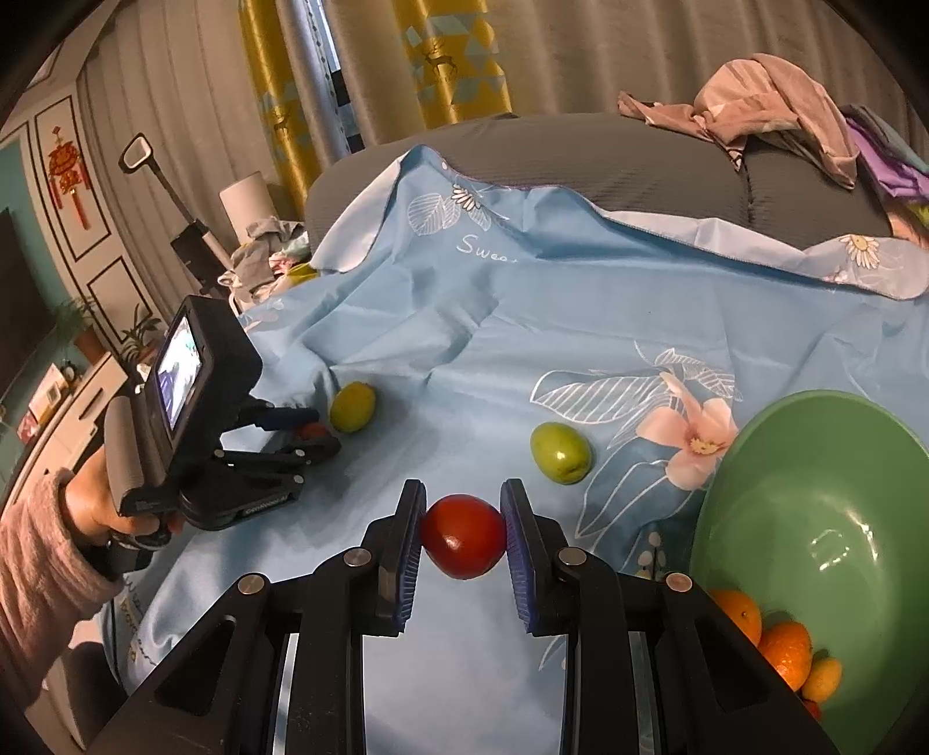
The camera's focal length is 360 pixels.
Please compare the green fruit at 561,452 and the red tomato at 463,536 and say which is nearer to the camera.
The red tomato
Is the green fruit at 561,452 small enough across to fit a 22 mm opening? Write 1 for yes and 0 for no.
0
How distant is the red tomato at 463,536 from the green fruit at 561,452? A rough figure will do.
12 cm
